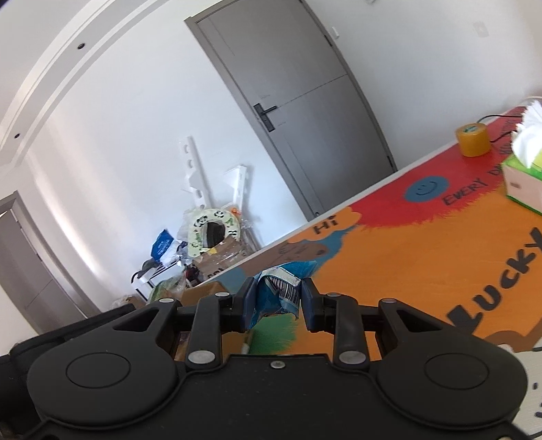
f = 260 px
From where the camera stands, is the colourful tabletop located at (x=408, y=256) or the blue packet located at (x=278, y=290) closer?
the blue packet
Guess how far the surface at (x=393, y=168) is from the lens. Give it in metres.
1.835 m
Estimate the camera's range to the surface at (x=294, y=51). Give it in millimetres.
1531 mm
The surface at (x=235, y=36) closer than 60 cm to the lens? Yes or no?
no
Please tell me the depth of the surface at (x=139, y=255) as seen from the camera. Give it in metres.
2.066 m
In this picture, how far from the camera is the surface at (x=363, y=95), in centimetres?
162.9 cm
